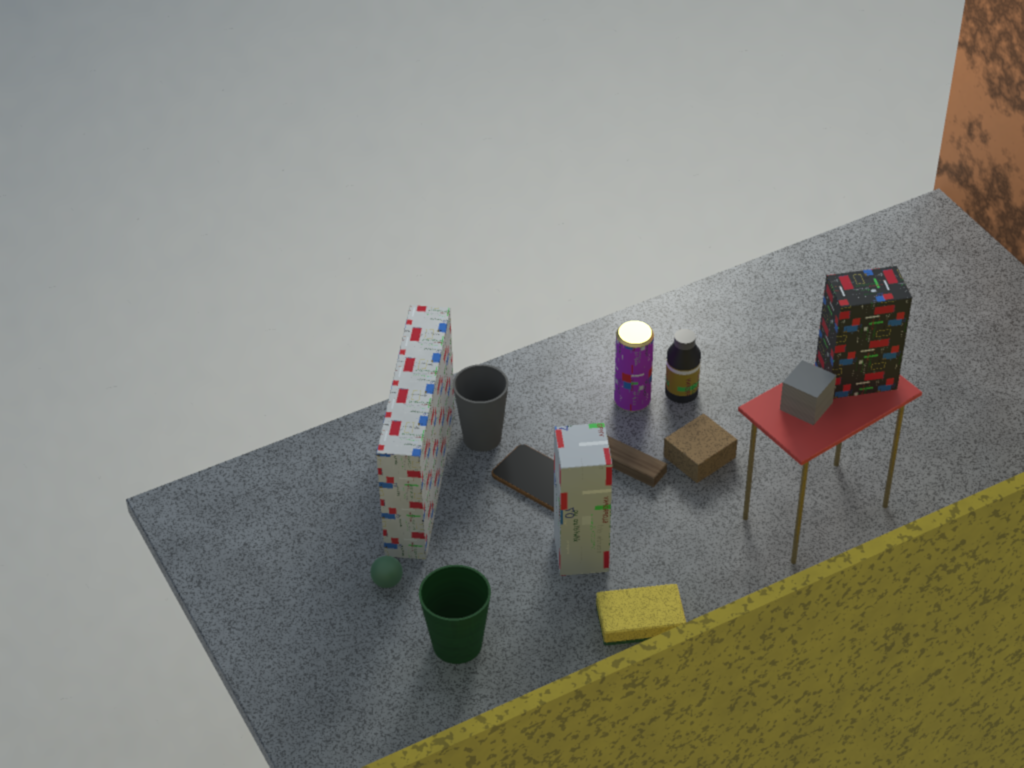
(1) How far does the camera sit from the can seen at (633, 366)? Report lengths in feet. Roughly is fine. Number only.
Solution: 10
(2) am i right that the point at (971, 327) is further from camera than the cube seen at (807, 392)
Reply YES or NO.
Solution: YES
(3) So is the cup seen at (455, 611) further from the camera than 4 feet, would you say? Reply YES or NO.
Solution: YES
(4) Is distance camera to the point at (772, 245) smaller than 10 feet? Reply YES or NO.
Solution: NO
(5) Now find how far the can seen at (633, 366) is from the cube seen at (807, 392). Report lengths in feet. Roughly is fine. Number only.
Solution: 1
